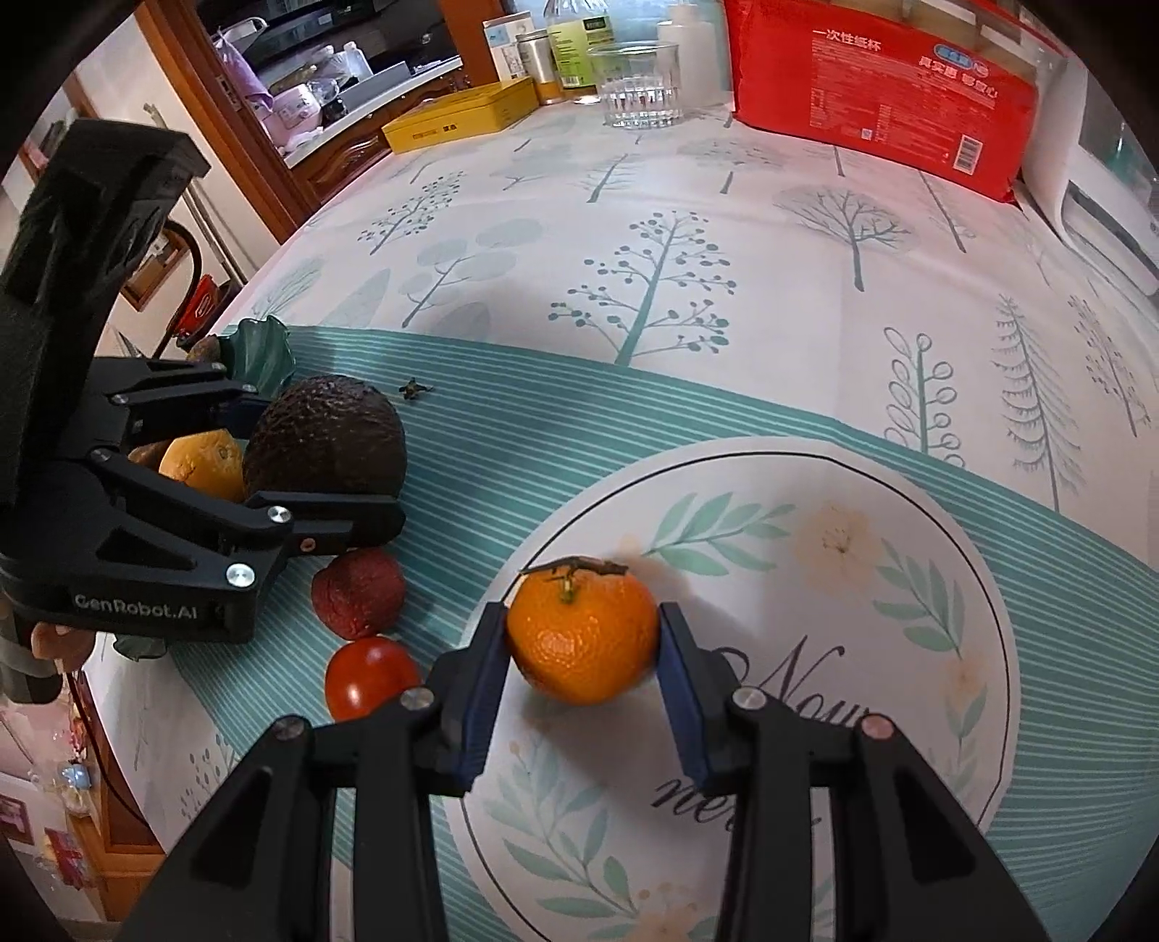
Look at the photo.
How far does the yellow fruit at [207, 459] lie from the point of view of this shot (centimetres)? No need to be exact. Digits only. 15
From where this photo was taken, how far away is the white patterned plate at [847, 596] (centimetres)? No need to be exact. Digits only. 12
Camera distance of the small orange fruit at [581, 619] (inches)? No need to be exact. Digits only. 4
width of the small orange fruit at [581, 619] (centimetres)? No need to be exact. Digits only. 4
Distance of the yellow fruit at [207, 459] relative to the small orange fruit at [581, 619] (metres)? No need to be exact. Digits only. 0.19
